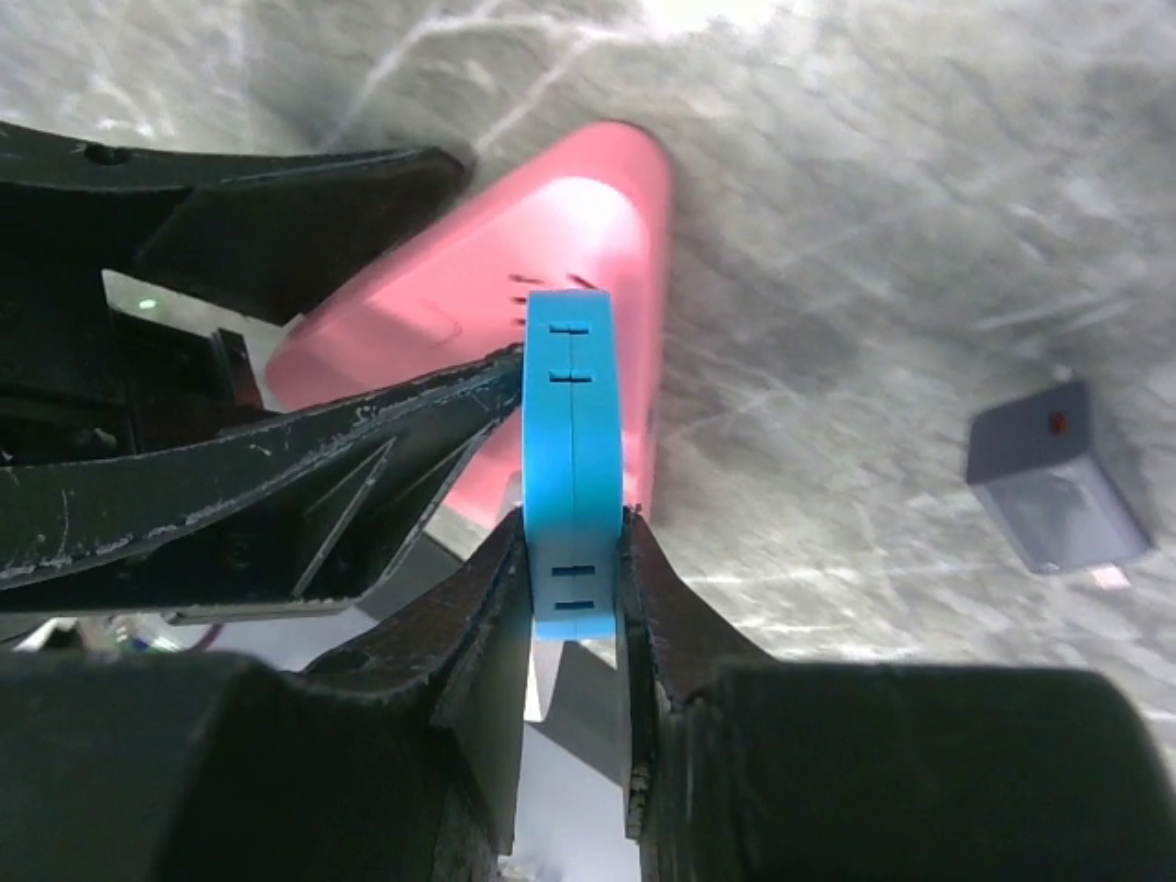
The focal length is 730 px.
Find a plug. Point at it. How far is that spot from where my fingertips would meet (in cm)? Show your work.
Where the fingertips would meet: pixel (575, 527), depth ≈ 14.9 cm
Plug: pixel (572, 462), depth ≈ 11.7 cm
Ahead = object depth - fingertip depth = 11.7 - 14.9 = -3.2 cm
Right of the fingertips ≈ 0.1 cm
Down from the fingertips ≈ -1.4 cm
Total distance = √(ahead² + right² + down²) = √((-3.2)² + 0.1² + (-1.4)²) = 3.5 cm
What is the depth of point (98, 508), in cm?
12.5
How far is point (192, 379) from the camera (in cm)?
20.5
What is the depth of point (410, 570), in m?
0.375
